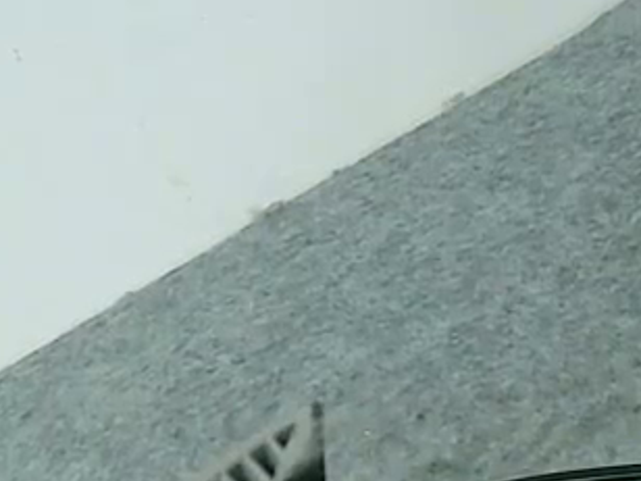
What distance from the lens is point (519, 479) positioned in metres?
0.279

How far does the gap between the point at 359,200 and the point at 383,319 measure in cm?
10.0

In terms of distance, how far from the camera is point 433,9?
484 millimetres

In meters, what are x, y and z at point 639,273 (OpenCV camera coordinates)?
(0.117, 0.012, 0.334)

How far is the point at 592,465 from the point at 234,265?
9.25 inches

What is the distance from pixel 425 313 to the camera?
371 millimetres

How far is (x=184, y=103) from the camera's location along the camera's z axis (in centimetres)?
46.5

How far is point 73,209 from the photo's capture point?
468 millimetres

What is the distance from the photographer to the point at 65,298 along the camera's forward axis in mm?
482

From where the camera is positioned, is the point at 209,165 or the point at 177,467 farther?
the point at 209,165

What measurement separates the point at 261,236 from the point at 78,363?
0.105 meters

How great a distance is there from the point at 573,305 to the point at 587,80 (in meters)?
0.170

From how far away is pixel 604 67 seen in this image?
466 millimetres

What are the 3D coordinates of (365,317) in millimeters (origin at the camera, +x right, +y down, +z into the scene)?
(18, 32, 387)

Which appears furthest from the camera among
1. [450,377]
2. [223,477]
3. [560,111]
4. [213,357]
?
[560,111]

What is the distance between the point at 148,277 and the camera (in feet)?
1.610

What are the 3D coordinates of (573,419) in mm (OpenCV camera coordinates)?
(81, 57, 293)

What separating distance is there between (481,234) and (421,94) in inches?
5.08

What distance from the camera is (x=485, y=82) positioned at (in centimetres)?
50.9

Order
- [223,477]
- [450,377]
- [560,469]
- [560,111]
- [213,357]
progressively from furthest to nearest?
[560,111]
[213,357]
[450,377]
[560,469]
[223,477]

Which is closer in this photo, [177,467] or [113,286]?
[177,467]

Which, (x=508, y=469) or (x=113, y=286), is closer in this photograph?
(x=508, y=469)
